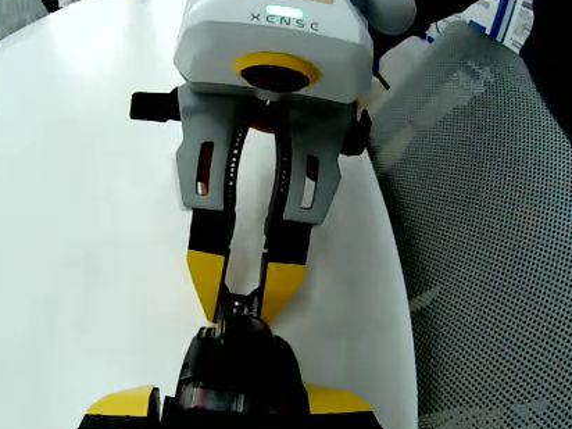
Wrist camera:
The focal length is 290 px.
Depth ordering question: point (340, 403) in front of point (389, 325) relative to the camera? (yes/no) Yes.
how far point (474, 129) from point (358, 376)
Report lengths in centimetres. 23.2
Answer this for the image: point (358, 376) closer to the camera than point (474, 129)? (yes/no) Yes.
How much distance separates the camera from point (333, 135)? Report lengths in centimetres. 15.0
